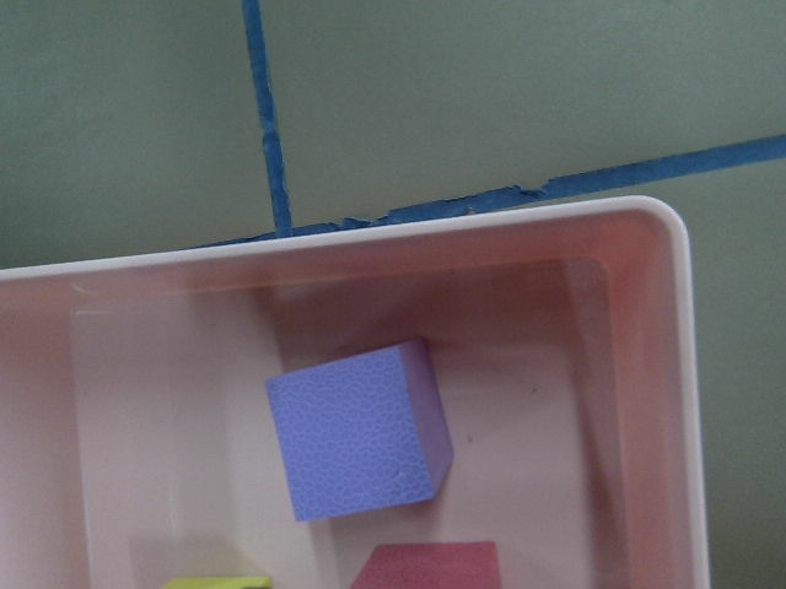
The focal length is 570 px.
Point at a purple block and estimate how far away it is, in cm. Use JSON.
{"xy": [361, 428], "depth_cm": 23.1}
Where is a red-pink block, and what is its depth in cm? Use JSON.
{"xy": [455, 565], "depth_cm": 25.9}
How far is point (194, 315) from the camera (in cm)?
31.6
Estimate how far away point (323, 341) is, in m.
0.298
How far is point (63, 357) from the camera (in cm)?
33.3
